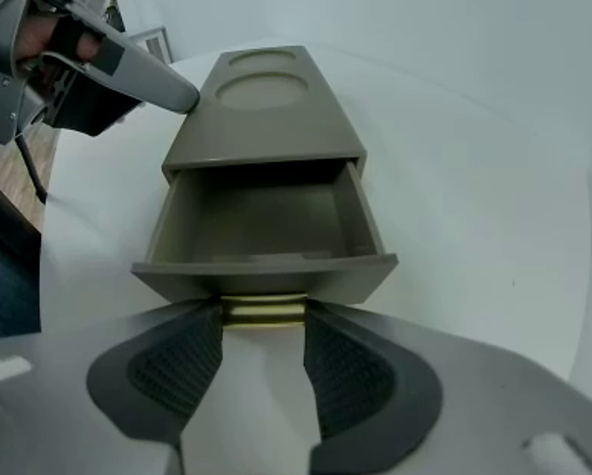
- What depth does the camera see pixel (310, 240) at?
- Approx. 15.2 cm
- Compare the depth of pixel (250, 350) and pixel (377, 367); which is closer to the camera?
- Pixel (377, 367)
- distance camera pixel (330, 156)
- Approx. 12.8 cm
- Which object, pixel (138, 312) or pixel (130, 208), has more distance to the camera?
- Pixel (130, 208)
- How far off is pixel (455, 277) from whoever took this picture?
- Approx. 15.5 cm
